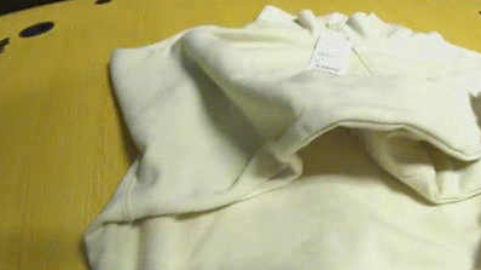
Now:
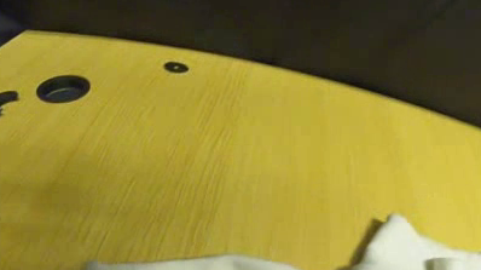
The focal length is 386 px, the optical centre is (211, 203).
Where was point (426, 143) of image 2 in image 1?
out of view
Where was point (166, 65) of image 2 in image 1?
[95, 3]
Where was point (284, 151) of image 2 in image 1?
[192, 19]
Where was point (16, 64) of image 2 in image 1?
out of view
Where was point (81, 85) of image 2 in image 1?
[46, 29]
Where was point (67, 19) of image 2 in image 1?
[14, 2]
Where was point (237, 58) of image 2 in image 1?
out of view
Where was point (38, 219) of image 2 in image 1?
[64, 77]
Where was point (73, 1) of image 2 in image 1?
out of view
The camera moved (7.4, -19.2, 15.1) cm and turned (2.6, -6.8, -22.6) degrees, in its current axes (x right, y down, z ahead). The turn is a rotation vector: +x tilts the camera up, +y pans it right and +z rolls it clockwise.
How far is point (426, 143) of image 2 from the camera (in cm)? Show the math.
In image 1: out of view, so can't triangulate
Estimated depth ≈ 38.3 cm
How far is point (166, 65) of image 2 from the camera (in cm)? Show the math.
In image 1: (95, 3)
Lens distortion: too large to triangulate
Estimated depth ≈ 40.0 cm
